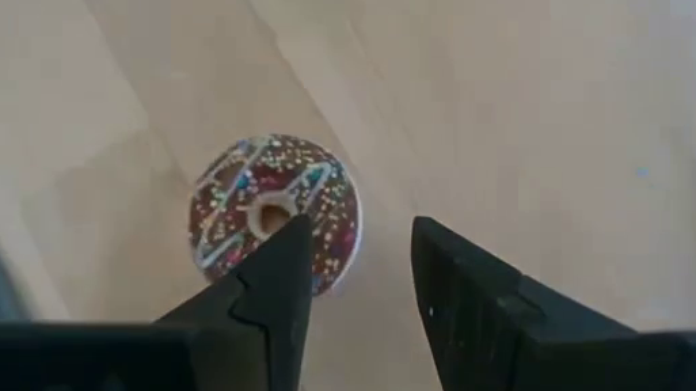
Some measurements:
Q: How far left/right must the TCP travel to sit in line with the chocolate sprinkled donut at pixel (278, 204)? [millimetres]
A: left: 23 mm
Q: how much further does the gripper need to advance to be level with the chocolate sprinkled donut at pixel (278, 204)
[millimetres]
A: 15 mm
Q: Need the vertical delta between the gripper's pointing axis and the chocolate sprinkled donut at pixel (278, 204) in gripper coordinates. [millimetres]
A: up: 5 mm
